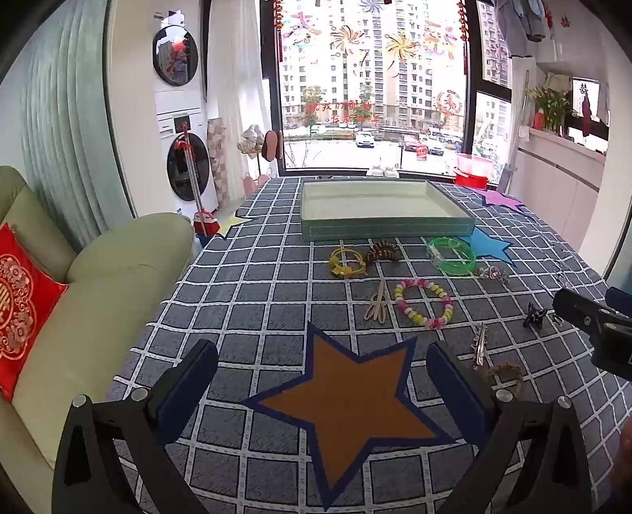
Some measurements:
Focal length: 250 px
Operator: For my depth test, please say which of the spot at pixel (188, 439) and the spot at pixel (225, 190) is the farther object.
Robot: spot at pixel (225, 190)
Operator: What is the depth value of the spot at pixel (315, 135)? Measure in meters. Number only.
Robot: 2.1
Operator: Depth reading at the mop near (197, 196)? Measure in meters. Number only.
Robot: 1.3
